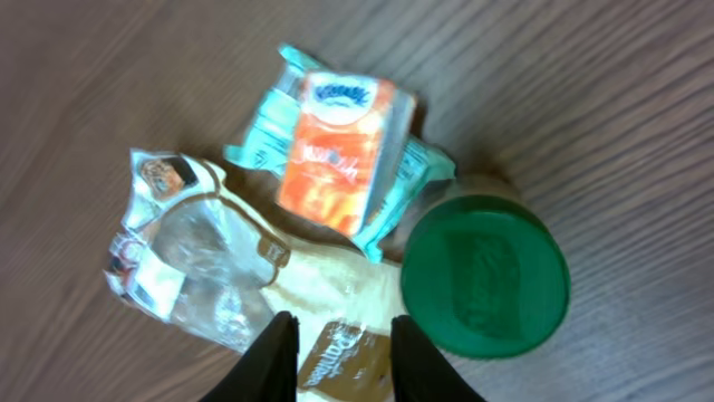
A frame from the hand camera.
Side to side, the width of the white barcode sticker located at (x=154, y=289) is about 0.029 m.
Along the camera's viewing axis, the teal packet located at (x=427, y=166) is 0.190 m out.
